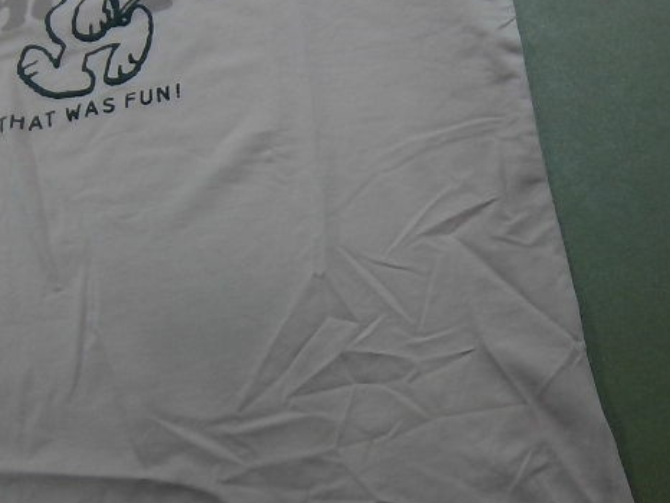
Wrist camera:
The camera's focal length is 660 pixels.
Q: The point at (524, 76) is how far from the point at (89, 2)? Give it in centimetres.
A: approx. 26.8 centimetres
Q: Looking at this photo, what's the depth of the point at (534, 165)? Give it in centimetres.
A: approx. 31.8 centimetres
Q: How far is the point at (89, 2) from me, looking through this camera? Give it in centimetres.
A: approx. 42.3 centimetres
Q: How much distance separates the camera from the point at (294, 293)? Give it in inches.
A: approx. 12.7 inches
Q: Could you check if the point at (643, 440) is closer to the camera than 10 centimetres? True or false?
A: false
